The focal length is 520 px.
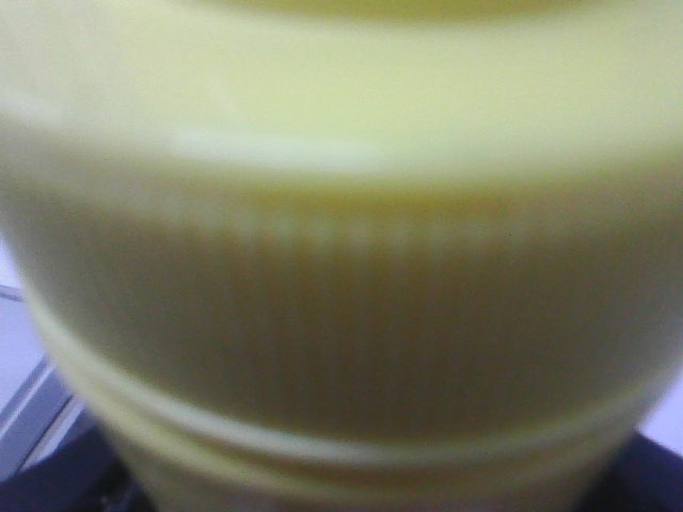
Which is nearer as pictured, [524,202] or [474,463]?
[474,463]

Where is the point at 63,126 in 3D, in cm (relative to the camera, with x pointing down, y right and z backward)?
(-4.1, -9.7, -18.7)

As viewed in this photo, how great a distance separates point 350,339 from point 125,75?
0.135 metres

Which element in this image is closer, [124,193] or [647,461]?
[647,461]

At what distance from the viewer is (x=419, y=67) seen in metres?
0.219

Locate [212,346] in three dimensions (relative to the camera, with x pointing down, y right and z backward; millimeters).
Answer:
(31, -38, -160)

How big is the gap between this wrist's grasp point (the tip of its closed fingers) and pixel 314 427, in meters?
0.042

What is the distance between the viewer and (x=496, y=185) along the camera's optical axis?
0.183 m

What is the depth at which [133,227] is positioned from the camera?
0.174 metres

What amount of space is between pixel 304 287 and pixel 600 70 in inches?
6.15

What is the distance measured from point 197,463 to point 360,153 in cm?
12.1

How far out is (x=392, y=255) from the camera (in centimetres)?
16.8

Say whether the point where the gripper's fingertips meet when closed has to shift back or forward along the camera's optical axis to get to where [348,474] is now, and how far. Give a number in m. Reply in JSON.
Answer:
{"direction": "forward", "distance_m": 0.025}

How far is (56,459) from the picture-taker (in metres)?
0.073

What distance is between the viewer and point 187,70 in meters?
0.210

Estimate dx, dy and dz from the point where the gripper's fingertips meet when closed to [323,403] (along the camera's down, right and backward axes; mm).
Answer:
(15, -7, -39)

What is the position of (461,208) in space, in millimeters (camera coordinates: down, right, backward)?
(-12, 42, -177)

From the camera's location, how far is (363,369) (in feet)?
0.520

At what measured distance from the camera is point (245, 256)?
0.549ft

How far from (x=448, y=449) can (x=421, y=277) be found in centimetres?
5.1

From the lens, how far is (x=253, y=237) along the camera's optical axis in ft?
0.557

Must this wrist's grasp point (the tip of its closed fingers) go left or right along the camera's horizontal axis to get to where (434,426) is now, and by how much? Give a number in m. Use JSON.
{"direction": "right", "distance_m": 0.025}

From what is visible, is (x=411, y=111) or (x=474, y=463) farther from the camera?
(x=411, y=111)

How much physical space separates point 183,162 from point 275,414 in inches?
3.58

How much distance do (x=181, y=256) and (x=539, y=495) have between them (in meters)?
0.123

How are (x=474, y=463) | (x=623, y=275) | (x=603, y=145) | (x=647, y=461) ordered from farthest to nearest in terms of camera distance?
(x=603, y=145) > (x=623, y=275) > (x=474, y=463) > (x=647, y=461)

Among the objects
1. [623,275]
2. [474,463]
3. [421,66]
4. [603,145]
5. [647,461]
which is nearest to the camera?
[647,461]
